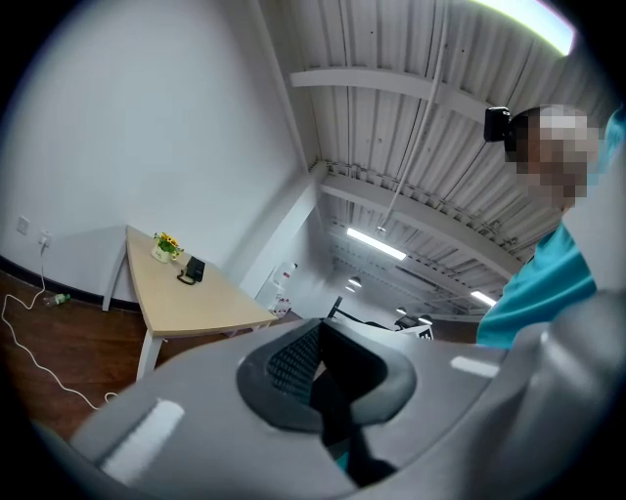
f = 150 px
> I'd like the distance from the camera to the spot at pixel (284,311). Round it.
It's roughly 3.1 metres from the lens.
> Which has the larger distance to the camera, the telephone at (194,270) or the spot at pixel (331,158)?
The spot at pixel (331,158) is the more distant one.
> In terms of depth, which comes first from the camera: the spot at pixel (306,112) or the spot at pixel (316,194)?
It's the spot at pixel (306,112).
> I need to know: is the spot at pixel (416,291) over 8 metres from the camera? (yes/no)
no
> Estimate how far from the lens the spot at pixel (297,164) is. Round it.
About 1.8 metres.
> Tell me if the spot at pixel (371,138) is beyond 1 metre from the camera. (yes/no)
yes
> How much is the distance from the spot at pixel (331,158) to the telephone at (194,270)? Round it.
It comes to 2.1 metres.
